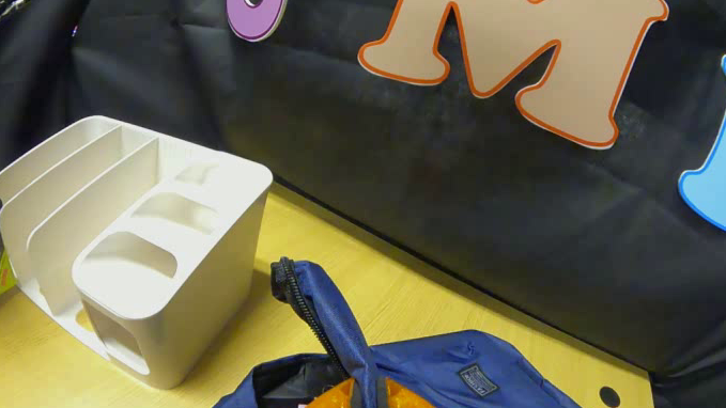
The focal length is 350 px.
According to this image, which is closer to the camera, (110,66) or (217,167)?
(217,167)

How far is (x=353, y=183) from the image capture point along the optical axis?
1.924 ft

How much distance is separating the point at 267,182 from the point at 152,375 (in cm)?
26.7

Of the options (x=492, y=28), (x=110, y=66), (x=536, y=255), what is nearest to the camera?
(x=492, y=28)

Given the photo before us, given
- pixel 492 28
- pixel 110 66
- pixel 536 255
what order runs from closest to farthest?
1. pixel 492 28
2. pixel 536 255
3. pixel 110 66

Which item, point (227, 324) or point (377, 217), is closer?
point (227, 324)

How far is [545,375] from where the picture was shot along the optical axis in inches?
17.02

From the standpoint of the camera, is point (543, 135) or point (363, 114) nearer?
point (543, 135)

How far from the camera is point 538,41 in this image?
333 millimetres

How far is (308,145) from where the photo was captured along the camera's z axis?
587 millimetres

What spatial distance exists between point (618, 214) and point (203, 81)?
787 millimetres

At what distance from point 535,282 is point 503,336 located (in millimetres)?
119

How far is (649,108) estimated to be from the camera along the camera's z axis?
303 mm

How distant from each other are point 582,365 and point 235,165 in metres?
0.682

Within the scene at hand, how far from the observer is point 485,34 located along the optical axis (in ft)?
1.177

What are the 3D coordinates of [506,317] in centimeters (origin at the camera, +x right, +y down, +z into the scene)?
(26.0, 23.0, 54.6)

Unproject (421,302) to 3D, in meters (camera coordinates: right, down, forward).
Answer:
(0.097, 0.185, 0.535)

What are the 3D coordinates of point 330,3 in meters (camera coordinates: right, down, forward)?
(-0.049, -0.336, 0.420)

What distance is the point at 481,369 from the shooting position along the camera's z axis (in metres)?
0.350

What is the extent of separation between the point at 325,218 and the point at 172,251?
0.427 meters

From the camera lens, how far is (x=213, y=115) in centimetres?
64.9

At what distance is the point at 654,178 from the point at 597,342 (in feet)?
1.262

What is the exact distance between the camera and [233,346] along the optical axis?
1.155ft
